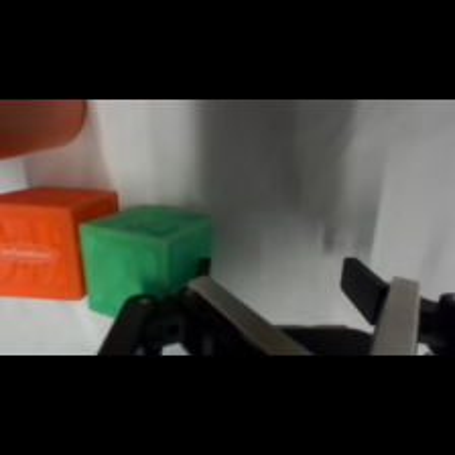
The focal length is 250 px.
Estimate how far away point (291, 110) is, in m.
0.162
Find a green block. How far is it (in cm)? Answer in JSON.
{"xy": [155, 252], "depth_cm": 12.6}
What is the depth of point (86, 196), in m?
0.155
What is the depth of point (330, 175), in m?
0.174
